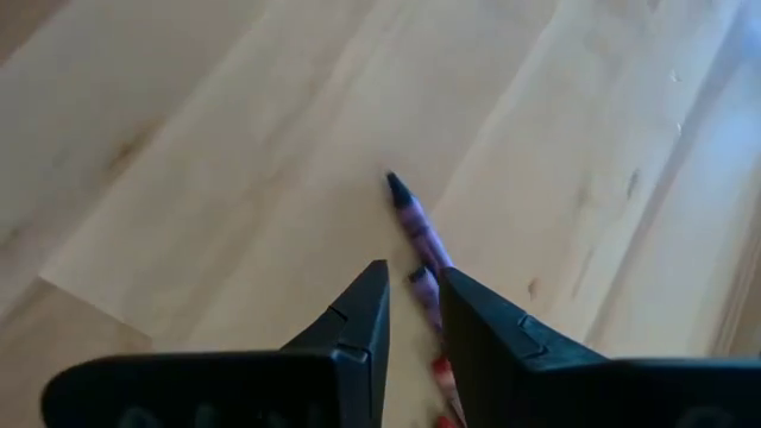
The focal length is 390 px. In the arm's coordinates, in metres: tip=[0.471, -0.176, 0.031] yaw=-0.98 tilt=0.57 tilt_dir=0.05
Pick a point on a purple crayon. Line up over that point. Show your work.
Purple crayon: at (416, 225)
Where the gripper would land: (388, 275)
Offset right in the picture ≈ 0.010 m
Offset up in the picture ≈ 0.019 m
Picture right, in the arm's axes = (cos(yaw), sin(yaw)) = (cos(-0.98), sin(-0.98)) = (0.557, -0.830)
Picture up, in the arm's axes = (-sin(yaw), cos(yaw)) = (0.830, 0.557)
Move = offset right * picture right + offset up * picture up = 0.010 * (0.557, -0.830) + 0.019 * (0.830, 0.557) = (0.021, 0.002) m
New position = tip + move = (0.471, -0.176) + (0.021, 0.002) = (0.492, -0.174) m
Length of the move = sqrt(0.021^2 + 0.002^2) = 0.021 m
Lined up already (within 0.02 m)? 0.021 >= 0.02, so no
